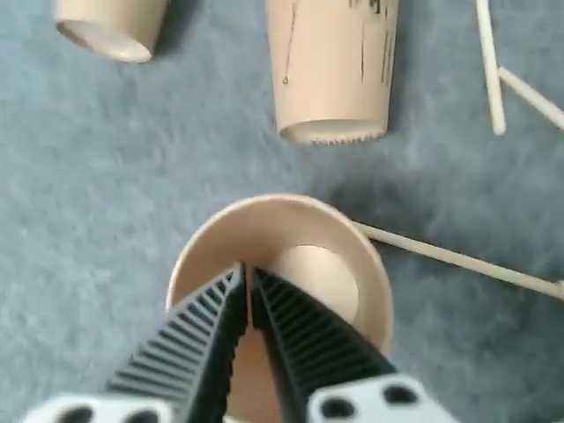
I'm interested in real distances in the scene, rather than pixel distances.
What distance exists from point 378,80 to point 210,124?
3.82 inches

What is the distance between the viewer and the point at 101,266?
216 millimetres

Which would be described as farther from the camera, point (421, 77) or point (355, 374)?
point (421, 77)

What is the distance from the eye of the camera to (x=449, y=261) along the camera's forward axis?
0.181 metres

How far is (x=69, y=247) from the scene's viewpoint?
222 mm

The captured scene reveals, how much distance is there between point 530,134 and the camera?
0.188m

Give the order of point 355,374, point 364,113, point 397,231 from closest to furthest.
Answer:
point 355,374
point 364,113
point 397,231

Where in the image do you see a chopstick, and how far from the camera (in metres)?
(450,259), 0.181 metres

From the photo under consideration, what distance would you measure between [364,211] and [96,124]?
0.161 m

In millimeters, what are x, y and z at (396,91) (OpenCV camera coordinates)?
(59, -62, 203)

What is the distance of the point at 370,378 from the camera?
78mm

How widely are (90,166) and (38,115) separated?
51 millimetres

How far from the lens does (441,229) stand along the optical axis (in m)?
0.188

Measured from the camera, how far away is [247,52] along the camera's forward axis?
0.222 m

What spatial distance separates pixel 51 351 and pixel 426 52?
0.826ft

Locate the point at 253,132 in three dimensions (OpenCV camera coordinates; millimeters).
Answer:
(-14, -43, 214)

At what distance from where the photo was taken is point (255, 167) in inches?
8.28

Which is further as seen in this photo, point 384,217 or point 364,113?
point 384,217

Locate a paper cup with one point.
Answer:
[292, 264]
